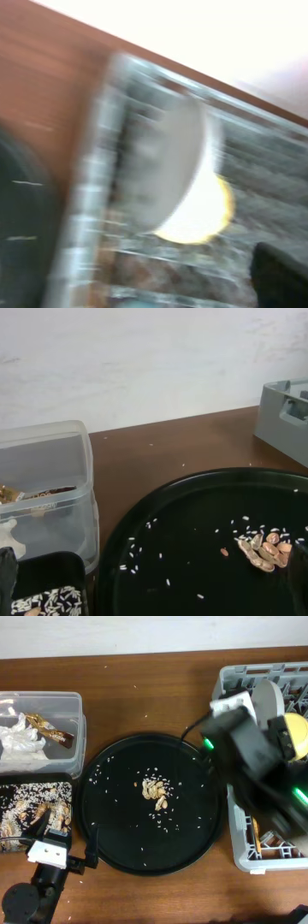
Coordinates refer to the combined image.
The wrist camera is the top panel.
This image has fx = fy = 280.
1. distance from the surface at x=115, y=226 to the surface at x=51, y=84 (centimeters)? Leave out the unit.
25.4
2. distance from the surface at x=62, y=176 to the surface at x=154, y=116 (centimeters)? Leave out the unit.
19.6
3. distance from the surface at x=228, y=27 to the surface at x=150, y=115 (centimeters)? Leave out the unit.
22.2
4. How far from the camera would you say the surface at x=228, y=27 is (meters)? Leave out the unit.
0.531
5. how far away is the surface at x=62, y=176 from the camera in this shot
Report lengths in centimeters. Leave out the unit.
40.5
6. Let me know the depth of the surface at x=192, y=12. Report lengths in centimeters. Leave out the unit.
50.5
